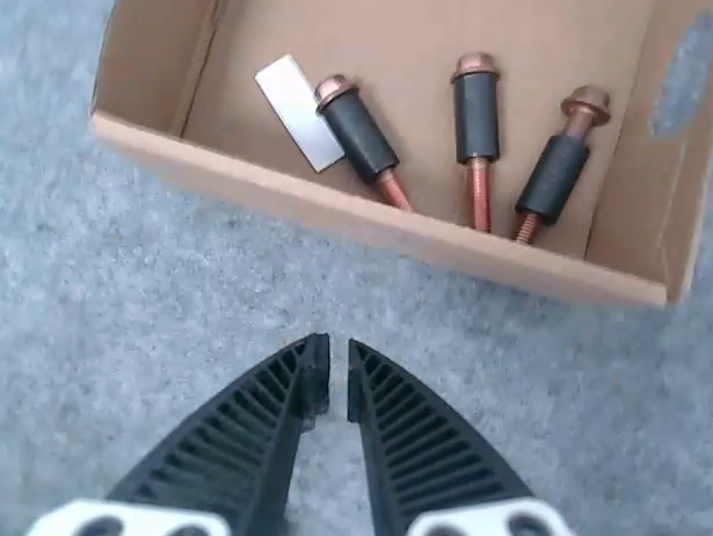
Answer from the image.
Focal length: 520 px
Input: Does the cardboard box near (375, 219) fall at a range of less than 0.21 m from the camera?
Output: Yes.
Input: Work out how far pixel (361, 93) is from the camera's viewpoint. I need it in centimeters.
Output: 23.0 cm.
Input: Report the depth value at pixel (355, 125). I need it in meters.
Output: 0.212 m.
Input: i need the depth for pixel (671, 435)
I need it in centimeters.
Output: 21.9 cm.
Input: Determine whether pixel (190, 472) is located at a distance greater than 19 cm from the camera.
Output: No.
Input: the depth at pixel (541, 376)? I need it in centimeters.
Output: 22.2 cm.
